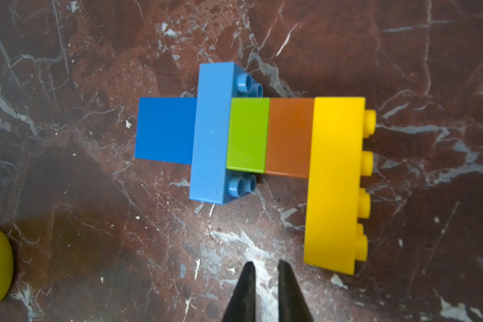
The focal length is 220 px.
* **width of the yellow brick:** 1.9 cm
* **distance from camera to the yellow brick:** 8.4 cm
